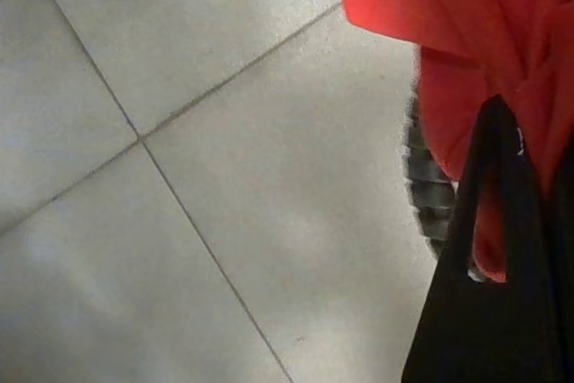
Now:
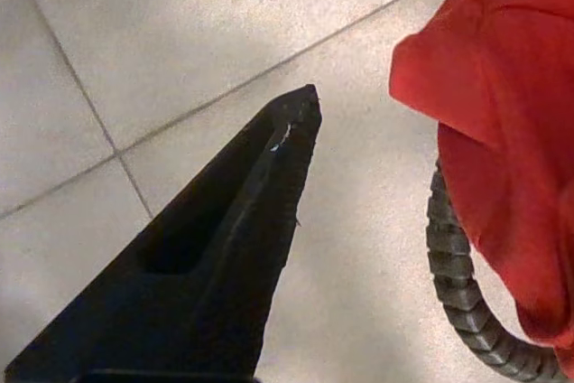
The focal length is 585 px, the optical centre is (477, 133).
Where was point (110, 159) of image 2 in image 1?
[134, 145]
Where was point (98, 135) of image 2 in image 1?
[121, 122]
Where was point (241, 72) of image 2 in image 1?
[253, 49]
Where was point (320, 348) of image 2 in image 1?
[352, 321]
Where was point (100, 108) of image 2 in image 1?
[120, 95]
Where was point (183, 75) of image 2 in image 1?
[197, 56]
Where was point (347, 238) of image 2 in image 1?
[370, 210]
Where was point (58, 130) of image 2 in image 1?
[82, 119]
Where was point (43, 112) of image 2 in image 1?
[67, 102]
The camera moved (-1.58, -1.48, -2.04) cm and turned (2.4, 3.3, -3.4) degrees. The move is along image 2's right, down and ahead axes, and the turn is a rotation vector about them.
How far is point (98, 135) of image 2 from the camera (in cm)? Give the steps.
Match in image 1: (121, 122)
Lens distortion: small
With the camera's turn undone = (121, 122) rotated by (-2.4, -3.3, 3.4) degrees = (74, 124)
Parallax in x = 74 − 98 = -24 px
Pixels from centre = 74 − 477 = -403 px
Depth = (focal length × move right − pixels from centre × move ahead) ÷ parallax = (585 × (-1.58) − (-403) × (-2.04)) ÷ (-24) = (-924.3 − 822.12) ÷ (-24) = -1746.42 ÷ (-24) = 72.8 cm
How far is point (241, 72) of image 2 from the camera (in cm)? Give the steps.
Match in image 1: (253, 49)
Lens distortion: small
With the camera's turn undone = (253, 49) rotated by (-2.4, -3.3, 3.4) degrees = (220, 58)
Parallax in x = 220 − 241 = -21 px
Pixels from centre = 220 − 477 = -257 px
Depth = (focal length × move right − pixels from centre × move ahead) ÷ parallax = (585 × (-1.58) − (-257) × (-2.04)) ÷ (-21) = (-924.3 − 524.28) ÷ (-21) = -1448.58 ÷ (-21) = 69.0 cm
